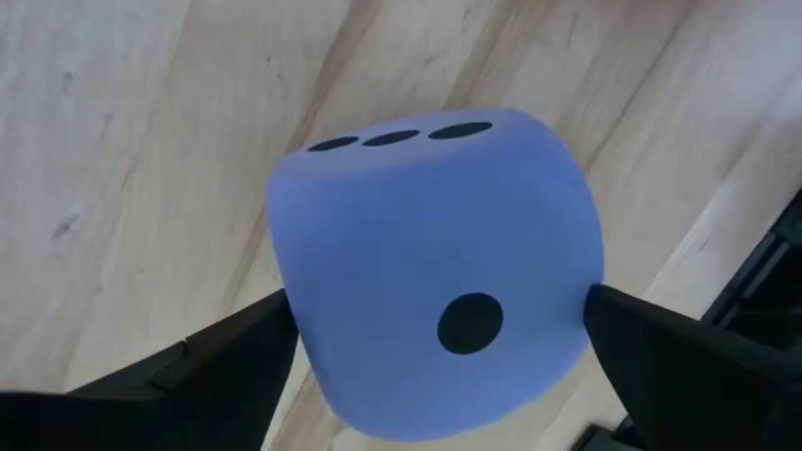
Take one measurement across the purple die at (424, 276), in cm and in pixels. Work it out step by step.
Physical size ≈ 7.7 cm
Edges: (294, 314), (599, 227)
Apparent size = √((599 - 294)² + (314 - 227)²) = 317 px
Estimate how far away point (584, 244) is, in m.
0.101
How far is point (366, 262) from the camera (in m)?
0.087
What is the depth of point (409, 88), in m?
0.148
